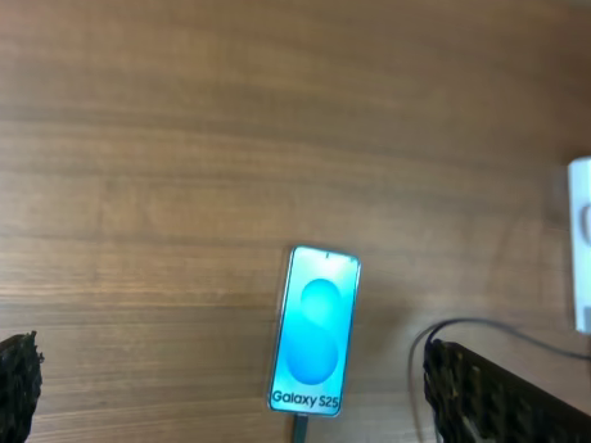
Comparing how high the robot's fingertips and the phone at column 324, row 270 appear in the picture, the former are lower.
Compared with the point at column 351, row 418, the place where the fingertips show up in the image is higher.
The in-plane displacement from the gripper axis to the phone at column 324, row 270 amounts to 0.078m right and 0.147m down.
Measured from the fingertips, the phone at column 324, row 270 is 0.304m away.
